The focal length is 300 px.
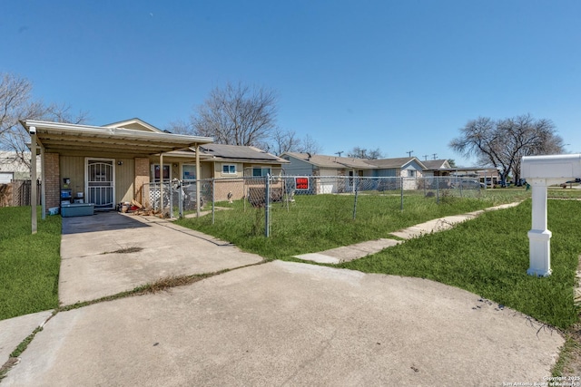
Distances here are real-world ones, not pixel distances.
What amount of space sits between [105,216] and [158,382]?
1125cm

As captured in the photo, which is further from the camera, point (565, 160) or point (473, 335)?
point (565, 160)

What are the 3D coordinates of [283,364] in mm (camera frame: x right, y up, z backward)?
(-50, -1264, -2219)

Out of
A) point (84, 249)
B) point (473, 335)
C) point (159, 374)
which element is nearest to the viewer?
point (159, 374)

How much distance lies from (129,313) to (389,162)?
124 ft

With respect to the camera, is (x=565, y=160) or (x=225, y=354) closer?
(x=225, y=354)

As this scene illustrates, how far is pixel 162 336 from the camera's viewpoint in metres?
2.65

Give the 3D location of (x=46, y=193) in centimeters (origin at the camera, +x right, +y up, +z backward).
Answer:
(-945, 0, -1168)

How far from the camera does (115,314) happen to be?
309 centimetres

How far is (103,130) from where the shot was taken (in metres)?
7.95

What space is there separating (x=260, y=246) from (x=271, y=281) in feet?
6.01

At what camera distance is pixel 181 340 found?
2.59 meters

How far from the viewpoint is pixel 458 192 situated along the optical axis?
1579cm

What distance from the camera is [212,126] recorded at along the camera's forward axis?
1404 inches

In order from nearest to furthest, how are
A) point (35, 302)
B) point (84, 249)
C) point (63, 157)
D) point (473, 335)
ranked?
point (473, 335) → point (35, 302) → point (84, 249) → point (63, 157)

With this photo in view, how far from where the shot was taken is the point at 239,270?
4551mm

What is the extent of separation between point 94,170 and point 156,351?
13033mm

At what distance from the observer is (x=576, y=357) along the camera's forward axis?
7.55 feet

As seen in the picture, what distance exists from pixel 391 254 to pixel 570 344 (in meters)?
2.94

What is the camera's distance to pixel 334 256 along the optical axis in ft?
17.8

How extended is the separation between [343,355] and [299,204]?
1217cm

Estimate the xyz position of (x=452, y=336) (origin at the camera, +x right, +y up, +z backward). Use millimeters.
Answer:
(1406, -1244, -2613)

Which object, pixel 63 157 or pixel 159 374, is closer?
pixel 159 374
